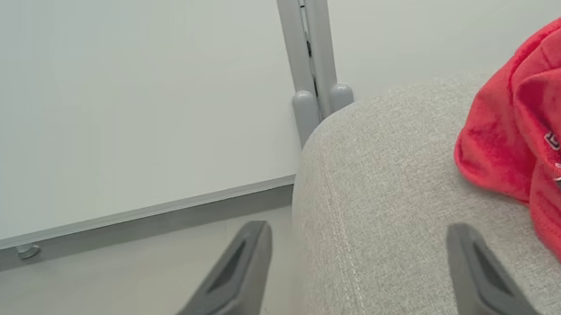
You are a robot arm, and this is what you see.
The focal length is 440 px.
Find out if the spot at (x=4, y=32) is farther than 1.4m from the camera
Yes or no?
No

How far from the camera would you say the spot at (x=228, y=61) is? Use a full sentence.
The spot at (x=228, y=61) is at a depth of 0.742m.

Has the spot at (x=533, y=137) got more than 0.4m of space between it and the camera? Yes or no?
No

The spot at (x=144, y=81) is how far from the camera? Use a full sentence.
Judging by eye, the spot at (x=144, y=81) is 0.744m from the camera.

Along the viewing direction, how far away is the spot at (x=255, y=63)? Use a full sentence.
The picture puts the spot at (x=255, y=63) at a depth of 0.746m.

